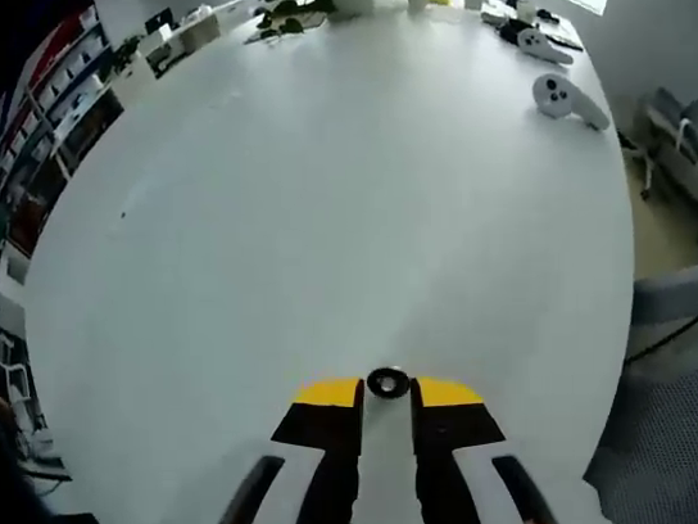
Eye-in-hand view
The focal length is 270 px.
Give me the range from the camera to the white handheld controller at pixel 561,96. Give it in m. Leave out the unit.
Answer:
0.228
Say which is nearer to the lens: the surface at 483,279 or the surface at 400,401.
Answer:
surface at 400,401
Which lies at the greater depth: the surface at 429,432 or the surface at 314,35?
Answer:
surface at 314,35
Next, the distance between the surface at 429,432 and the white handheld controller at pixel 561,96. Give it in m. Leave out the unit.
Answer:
0.406
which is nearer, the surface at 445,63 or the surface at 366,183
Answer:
surface at 366,183
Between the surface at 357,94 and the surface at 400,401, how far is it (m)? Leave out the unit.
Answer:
0.342
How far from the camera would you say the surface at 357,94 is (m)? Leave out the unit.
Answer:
0.305
